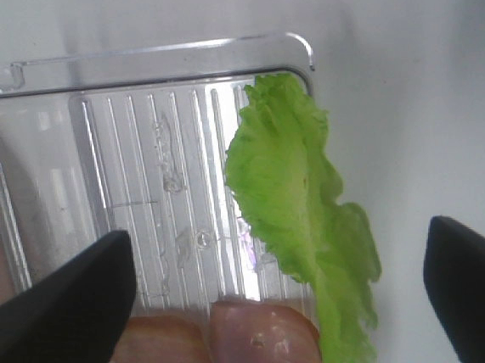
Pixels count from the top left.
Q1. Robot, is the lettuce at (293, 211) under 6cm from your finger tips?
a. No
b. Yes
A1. a. No

